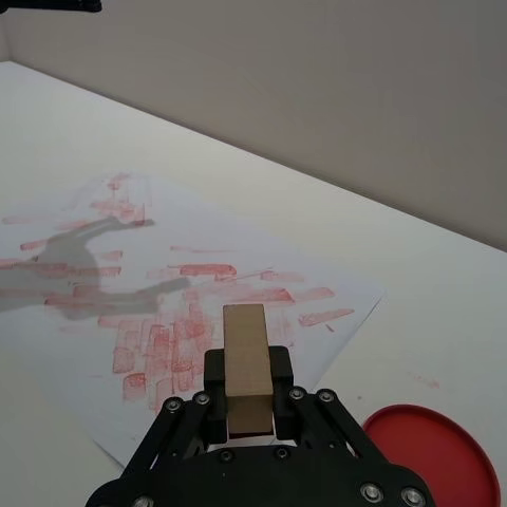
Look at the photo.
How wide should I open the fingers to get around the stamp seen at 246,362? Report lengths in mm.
17 mm

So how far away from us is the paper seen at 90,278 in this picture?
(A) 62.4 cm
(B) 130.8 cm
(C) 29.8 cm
C

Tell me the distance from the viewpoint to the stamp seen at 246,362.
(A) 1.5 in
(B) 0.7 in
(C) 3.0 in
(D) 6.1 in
D

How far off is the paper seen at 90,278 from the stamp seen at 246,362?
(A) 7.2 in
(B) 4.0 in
A

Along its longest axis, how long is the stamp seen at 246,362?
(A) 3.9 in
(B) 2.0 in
B

